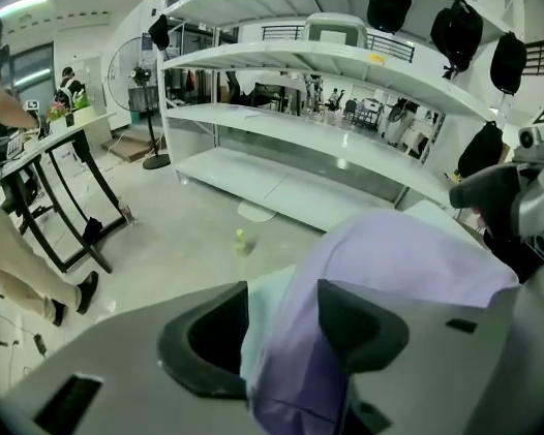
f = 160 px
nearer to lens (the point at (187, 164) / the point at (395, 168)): point at (395, 168)
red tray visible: nope
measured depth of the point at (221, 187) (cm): 112.6
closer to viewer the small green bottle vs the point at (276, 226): small green bottle
